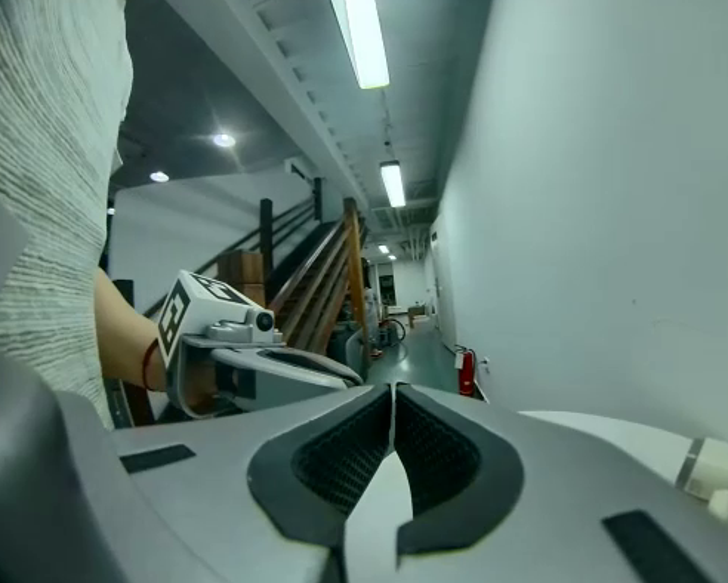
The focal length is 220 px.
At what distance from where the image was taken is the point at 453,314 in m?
2.453

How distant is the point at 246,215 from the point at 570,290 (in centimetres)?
314.1

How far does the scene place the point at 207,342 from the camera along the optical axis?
0.152 metres

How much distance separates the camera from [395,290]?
12.879 ft

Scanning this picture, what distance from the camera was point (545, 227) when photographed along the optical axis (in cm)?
58.0

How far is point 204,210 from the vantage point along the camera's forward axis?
2089 mm

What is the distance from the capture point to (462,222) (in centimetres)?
165.9

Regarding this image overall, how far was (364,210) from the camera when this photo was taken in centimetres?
304.7

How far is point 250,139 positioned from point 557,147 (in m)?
2.715

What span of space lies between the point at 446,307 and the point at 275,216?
2704 millimetres

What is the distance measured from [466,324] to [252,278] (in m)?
1.738

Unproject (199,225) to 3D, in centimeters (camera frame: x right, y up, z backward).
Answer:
(-174.3, 63.8, -204.0)

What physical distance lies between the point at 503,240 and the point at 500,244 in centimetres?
4.9

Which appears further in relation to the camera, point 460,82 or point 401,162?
point 401,162

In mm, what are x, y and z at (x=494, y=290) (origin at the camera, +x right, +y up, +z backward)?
(745, -8, -1149)

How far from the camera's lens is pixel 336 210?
13.948 ft

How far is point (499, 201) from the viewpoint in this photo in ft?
3.011

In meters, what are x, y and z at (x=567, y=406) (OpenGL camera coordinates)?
(0.620, -0.386, -0.504)

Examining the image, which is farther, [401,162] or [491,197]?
[401,162]

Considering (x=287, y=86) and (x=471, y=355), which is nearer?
(x=287, y=86)

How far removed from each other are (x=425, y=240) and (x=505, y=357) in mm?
2970

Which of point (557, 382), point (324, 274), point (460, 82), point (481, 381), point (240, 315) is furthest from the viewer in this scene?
point (324, 274)

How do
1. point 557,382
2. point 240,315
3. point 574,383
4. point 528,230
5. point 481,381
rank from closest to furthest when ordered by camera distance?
point 240,315 < point 574,383 < point 557,382 < point 528,230 < point 481,381
